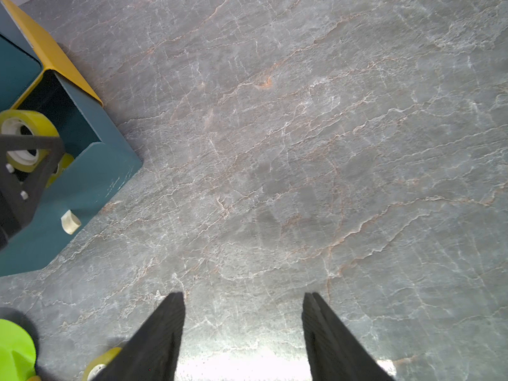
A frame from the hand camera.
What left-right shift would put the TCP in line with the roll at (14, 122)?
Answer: 0.179 m left
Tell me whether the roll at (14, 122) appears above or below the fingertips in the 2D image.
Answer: above
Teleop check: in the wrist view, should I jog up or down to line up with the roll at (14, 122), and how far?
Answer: 0.054 m up
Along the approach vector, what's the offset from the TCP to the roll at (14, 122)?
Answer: 0.106 m
